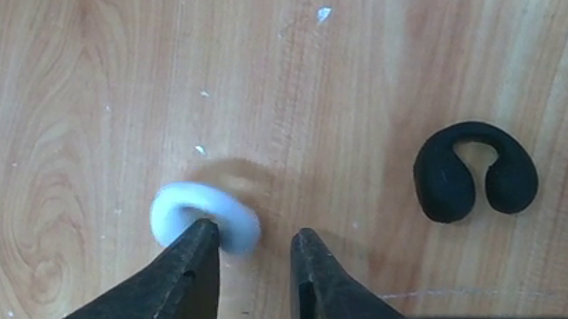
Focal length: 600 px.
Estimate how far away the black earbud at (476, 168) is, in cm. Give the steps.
Actual span ~ 2.6 cm
Edge pixels: (413, 178), (532, 161)
Span in the image = sqrt((532 - 413)**2 + (178 - 161)**2) = 120 px
Distance = focal length * actual span / span in the image = 600 * 2.6 / 120 = 13.0 cm
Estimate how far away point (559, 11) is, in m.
0.131
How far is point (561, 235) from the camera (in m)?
0.139
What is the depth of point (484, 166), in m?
0.138
